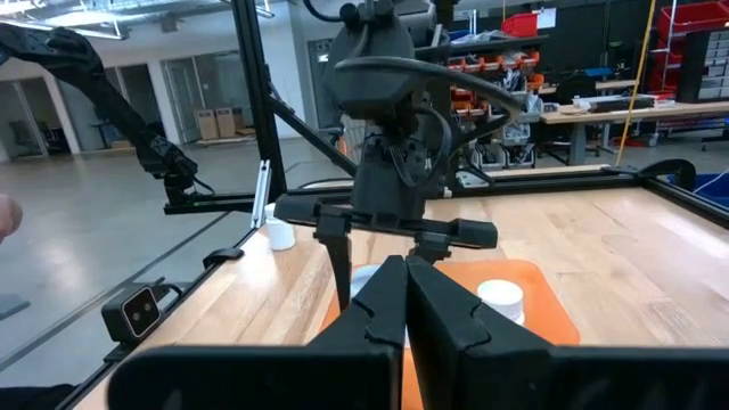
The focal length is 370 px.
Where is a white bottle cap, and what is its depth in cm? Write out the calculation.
Position in the image: (499, 292)
Edges: (483, 283), (523, 308)
Size in the image = sqrt((523 - 483)^2 + (308 - 283)^2) = 47 px
Physical size: about 3.7 cm
Depth = focal length * physical size / size in the image = 370 * 3.7 / 47 = 29.1 cm
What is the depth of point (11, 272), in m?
2.575
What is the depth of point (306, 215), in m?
0.303
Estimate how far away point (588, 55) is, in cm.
355.4
